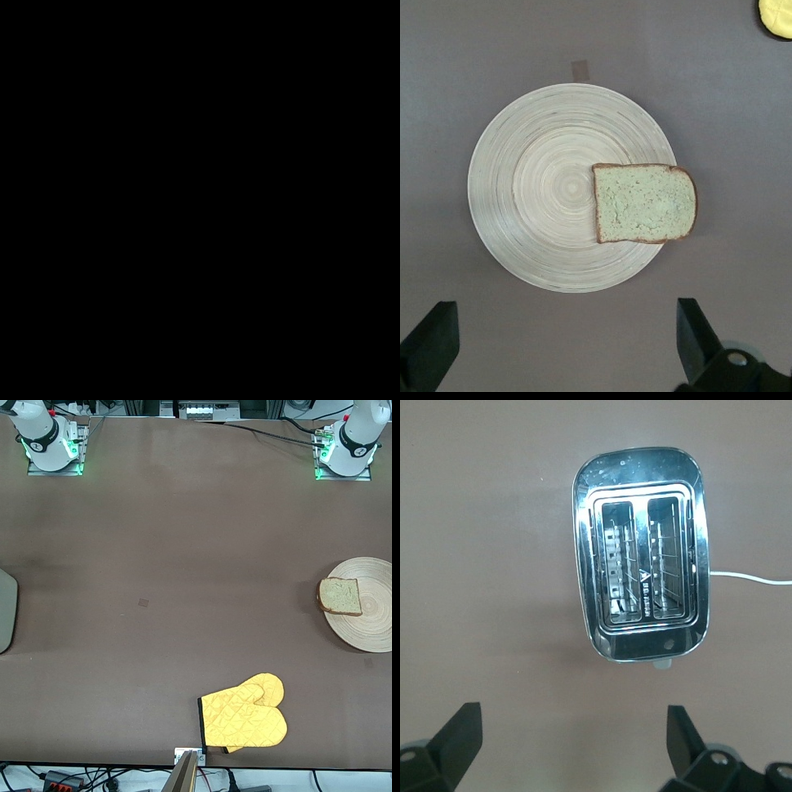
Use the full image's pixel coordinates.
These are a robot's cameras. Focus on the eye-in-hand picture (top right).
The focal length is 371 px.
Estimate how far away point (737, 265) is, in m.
0.56
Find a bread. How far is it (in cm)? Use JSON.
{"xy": [645, 204], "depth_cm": 50.7}
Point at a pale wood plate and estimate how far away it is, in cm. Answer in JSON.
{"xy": [533, 193], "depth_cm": 55.3}
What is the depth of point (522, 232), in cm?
55.1
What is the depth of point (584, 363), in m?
0.58
